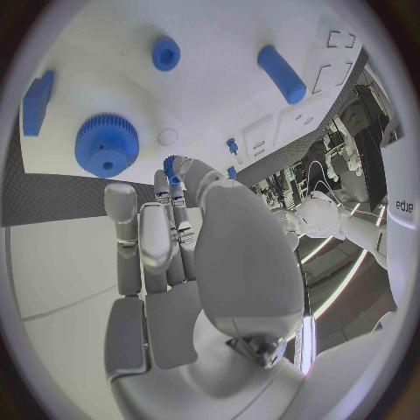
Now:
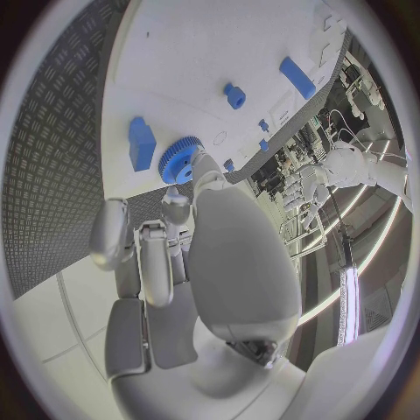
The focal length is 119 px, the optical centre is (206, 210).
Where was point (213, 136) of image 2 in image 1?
[156, 129]
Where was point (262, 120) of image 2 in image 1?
[232, 139]
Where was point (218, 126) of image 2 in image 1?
[162, 116]
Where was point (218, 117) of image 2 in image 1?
[160, 101]
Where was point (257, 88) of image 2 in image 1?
[225, 81]
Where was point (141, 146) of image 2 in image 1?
moved
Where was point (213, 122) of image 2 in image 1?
[152, 107]
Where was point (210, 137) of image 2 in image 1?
[151, 130]
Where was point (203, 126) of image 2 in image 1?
[137, 107]
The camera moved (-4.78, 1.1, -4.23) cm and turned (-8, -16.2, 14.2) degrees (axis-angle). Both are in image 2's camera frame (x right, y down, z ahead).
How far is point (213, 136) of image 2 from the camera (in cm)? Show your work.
Same point in image 1: (156, 129)
Lens distortion: too large to triangulate
Depth by eye ≈ 15.0 cm
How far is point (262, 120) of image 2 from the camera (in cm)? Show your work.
Same point in image 1: (232, 139)
Lens distortion: too large to triangulate
Depth by eye ≈ 18.4 cm
